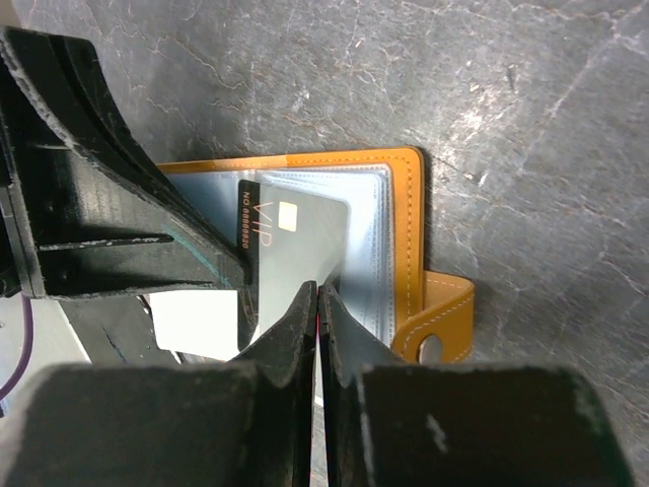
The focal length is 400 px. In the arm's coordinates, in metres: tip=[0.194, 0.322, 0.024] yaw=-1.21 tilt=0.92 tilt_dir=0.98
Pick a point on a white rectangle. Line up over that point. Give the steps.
White rectangle: at (193, 325)
Going straight down, the gripper lands at: (339, 283)
Offset right in the picture ~ -0.084 m
Offset up in the picture ~ -0.033 m
Picture right, in the arm's axes = (cos(yaw), sin(yaw)) = (cos(-1.21), sin(-1.21)) = (0.353, -0.936)
Picture up, in the arm's axes = (-sin(yaw), cos(yaw)) = (0.936, 0.353)
Move = offset right * picture right + offset up * picture up = -0.084 * (0.353, -0.936) + (-0.033) * (0.936, 0.353) = (-0.061, 0.067) m
New position = tip + move = (0.194, 0.322) + (-0.061, 0.067) = (0.133, 0.389) m
Distance to move = sqrt((-0.061)**2 + 0.067**2) = 0.091 m
Lined up before the move (within 0.02 m)? 0.091 >= 0.02, so no
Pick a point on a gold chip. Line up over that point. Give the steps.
Gold chip: at (289, 215)
Going straight down, the gripper lands at: (339, 283)
Offset right in the picture ~ -0.019 m
Offset up in the picture ~ 0.026 m
Picture right, in the arm's axes = (cos(yaw), sin(yaw)) = (cos(-1.21), sin(-1.21)) = (0.353, -0.936)
Picture up, in the arm's axes = (-sin(yaw), cos(yaw)) = (0.936, 0.353)
Move = offset right * picture right + offset up * picture up = -0.019 * (0.353, -0.936) + 0.026 * (0.936, 0.353) = (0.018, 0.027) m
New position = tip + move = (0.194, 0.322) + (0.018, 0.027) = (0.212, 0.349) m
Distance to move = sqrt(0.018**2 + 0.027**2) = 0.032 m
Lined up before the move (within 0.02 m)? 0.032 >= 0.02, so no
